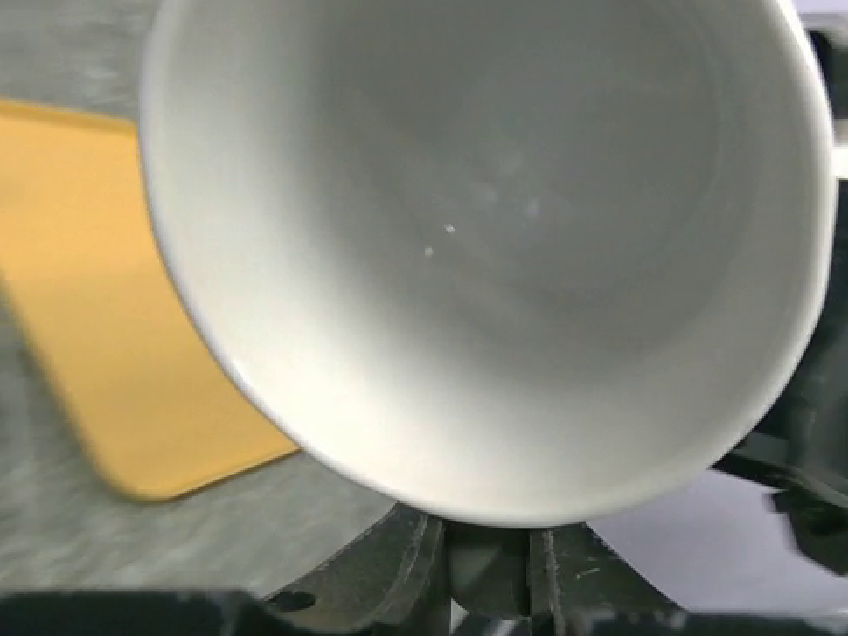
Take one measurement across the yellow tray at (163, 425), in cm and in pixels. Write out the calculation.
True span ≈ 30.7 cm
Edges: (11, 102), (204, 484)
Span in the image = √((204 - 11)² + (484 - 102)²) = 428 px
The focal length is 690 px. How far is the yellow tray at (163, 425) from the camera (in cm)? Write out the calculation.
Distance = focal length × true span / span in the image = 690 × 30.7 / 428 = 49.5 cm
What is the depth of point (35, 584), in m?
0.35
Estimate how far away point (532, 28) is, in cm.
12.9
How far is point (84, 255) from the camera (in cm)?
47.3
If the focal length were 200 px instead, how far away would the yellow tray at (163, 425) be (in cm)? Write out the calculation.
Distance = focal length × true span / span in the image = 200 × 30.7 / 428 = 14.3 cm
